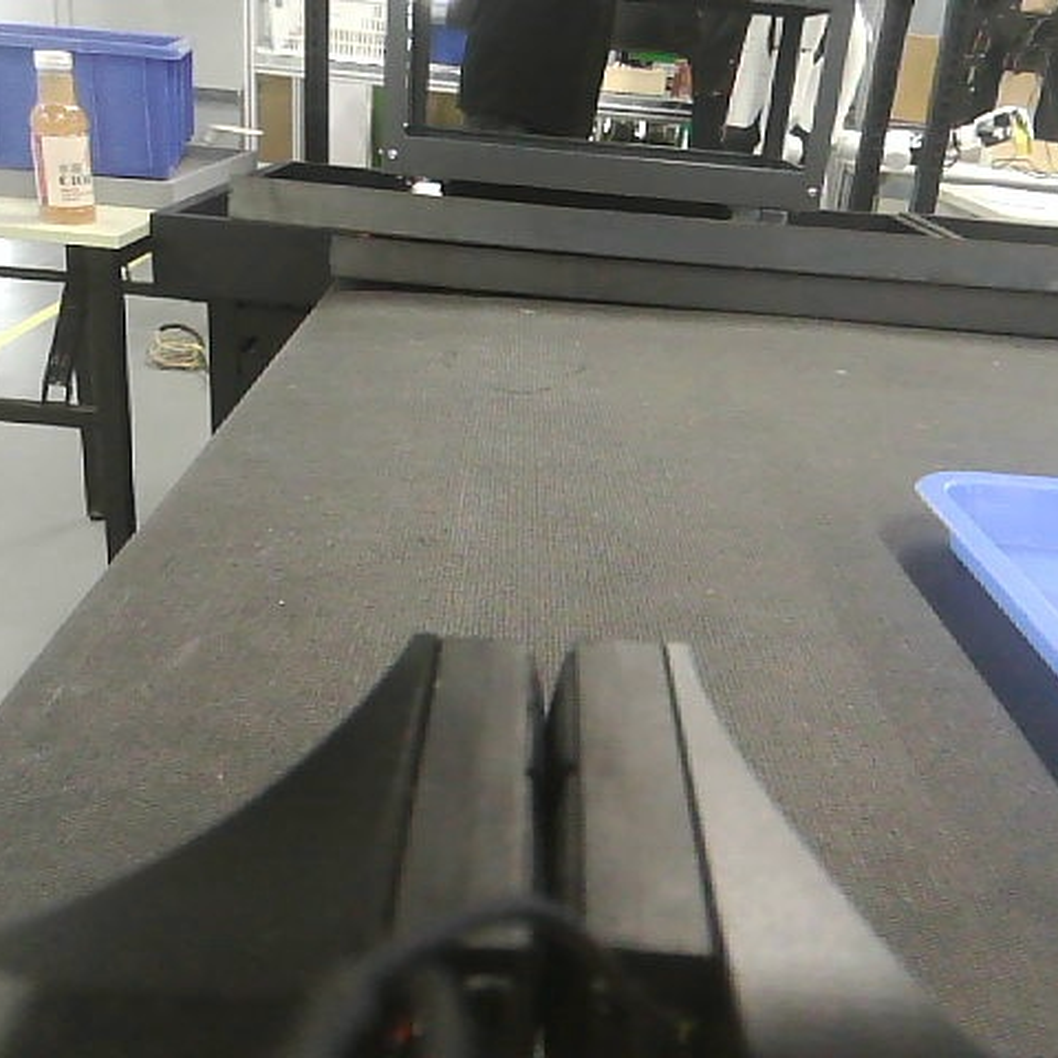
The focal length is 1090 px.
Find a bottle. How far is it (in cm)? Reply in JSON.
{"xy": [60, 137], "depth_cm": 114.4}
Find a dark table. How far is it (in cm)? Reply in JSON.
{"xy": [508, 486], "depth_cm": 56.8}
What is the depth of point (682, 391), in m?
0.753
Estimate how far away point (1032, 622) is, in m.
0.401
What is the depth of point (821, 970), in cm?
6.8
